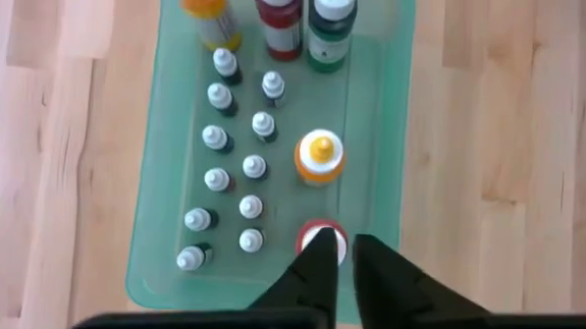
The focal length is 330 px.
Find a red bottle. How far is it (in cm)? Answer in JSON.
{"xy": [285, 52], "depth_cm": 28.4}
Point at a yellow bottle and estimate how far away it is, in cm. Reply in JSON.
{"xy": [215, 18], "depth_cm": 24.5}
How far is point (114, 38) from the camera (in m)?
0.298
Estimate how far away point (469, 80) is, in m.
0.312
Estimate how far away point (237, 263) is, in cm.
29.0
